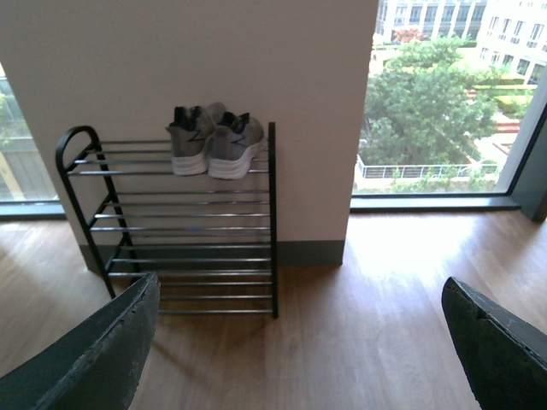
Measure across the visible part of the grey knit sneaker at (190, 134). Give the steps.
Real size ≈ 15.6 cm
Edges: (177, 174), (199, 107)
Apparent size = sqrt((199 - 177)^2 + (174 - 107)^2) = 71 px
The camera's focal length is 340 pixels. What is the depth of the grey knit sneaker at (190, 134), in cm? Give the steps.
Distance = focal length * real size / apparent size = 340 * 15.6 / 71 = 74.7 cm
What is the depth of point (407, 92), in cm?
120.9
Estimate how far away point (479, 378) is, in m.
0.083
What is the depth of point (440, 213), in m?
1.468
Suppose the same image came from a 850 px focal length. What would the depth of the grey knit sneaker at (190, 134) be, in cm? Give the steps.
Distance = focal length * real size / apparent size = 850 * 15.6 / 71 = 186.8 cm
